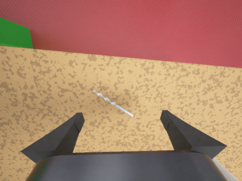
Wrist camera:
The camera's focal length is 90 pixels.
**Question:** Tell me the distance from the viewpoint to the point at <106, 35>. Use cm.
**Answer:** ~83.4 cm

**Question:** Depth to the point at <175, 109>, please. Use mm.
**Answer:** ~149 mm

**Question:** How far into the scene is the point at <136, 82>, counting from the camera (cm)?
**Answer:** ~13.2 cm

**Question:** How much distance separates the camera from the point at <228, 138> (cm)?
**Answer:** ~17.5 cm

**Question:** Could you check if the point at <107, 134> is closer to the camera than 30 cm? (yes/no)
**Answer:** yes

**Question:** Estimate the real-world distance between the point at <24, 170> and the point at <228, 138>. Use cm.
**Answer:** ~40.9 cm

